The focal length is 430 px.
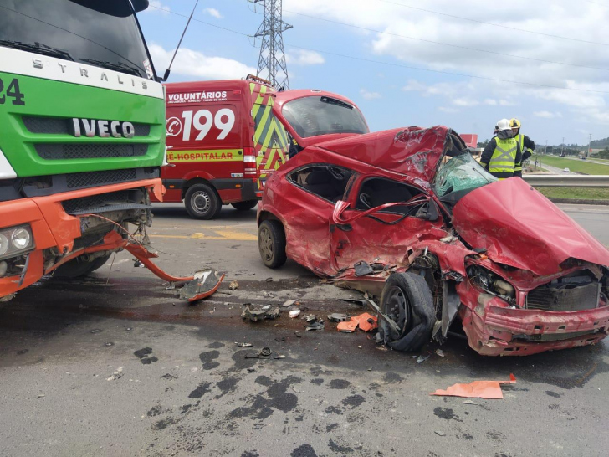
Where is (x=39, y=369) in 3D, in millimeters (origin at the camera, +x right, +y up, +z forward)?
(-1877, -1000, 3035)

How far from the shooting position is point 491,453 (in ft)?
7.09

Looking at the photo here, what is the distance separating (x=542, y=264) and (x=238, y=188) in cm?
713

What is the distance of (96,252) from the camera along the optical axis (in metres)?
3.95

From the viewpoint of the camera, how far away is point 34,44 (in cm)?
293

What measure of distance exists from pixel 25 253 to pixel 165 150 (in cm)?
205

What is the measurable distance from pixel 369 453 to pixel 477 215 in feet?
5.99

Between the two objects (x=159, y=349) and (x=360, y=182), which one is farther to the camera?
(x=360, y=182)

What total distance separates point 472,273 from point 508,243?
32 centimetres

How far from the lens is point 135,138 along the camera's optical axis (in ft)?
12.7

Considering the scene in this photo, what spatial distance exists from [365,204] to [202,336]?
1900 mm

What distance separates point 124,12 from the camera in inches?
157

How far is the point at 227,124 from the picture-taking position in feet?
29.1

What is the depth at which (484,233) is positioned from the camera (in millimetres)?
3055

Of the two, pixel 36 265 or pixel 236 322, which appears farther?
pixel 236 322

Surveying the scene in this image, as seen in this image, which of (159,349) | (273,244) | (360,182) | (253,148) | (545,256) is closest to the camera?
(545,256)

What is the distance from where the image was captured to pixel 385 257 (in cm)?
377

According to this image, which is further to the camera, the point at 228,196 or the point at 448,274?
the point at 228,196

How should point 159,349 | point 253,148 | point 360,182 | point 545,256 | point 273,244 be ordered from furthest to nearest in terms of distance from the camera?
point 253,148
point 273,244
point 360,182
point 159,349
point 545,256

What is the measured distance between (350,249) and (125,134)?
2276mm

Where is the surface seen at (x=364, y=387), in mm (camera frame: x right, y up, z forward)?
(388, -1027, 2773)

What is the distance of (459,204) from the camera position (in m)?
3.31

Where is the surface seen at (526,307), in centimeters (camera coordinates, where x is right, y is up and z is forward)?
(142, -50, 273)
